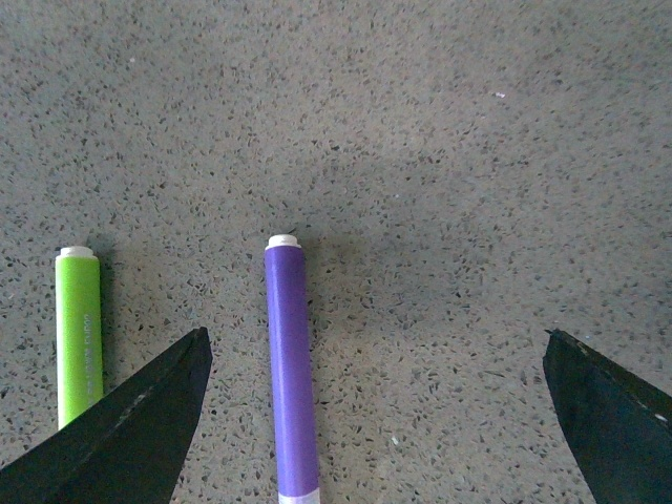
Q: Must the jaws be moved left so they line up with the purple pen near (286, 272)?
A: Yep.
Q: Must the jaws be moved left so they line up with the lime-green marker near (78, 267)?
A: Yep.
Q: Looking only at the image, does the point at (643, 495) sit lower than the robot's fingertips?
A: Yep.
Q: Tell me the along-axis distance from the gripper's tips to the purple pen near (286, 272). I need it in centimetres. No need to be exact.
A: Something like 6 cm.
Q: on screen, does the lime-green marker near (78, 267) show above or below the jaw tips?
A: In the image, the lime-green marker near (78, 267) is above the jaw tips.
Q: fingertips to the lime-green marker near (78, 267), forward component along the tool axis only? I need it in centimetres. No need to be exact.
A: 7 cm.
